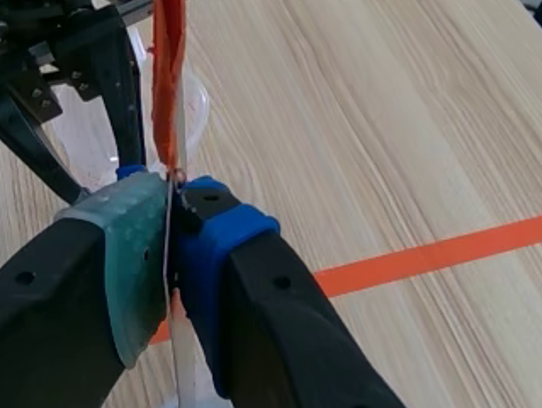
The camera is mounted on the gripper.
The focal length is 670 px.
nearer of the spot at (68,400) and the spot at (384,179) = the spot at (68,400)
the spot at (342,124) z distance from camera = 51 centimeters
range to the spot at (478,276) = 45 centimeters
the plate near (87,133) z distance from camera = 46 centimeters
